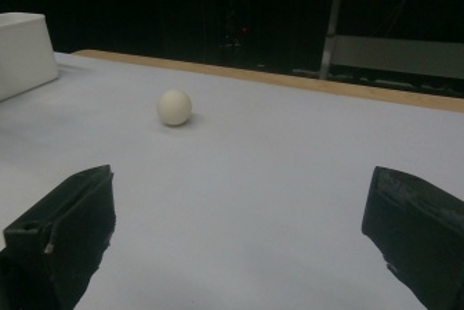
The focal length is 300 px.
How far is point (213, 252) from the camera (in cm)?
19.9
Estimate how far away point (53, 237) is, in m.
0.06
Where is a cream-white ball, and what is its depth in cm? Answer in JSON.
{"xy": [174, 104], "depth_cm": 32.0}
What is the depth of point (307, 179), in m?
0.26
